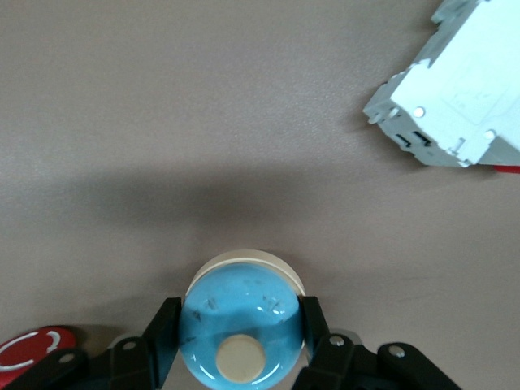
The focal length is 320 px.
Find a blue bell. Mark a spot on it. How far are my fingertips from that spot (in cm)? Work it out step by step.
Where the fingertips would meet: at (241, 310), depth ≈ 16.4 cm
Blue bell: at (240, 327), depth ≈ 12.5 cm
Ahead = object depth − fingertip depth = 12.5 − 16.4 = -3.9 cm
Right of the fingertips ≈ 0.2 cm
Down from the fingertips ≈ -0.7 cm
Distance = √(ahead² + right² + down²) = √((-3.9)² + 0.2² + (-0.7)²) = 4.0 cm
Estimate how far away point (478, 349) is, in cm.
16.6
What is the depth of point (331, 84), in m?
0.15
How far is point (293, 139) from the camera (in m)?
0.15
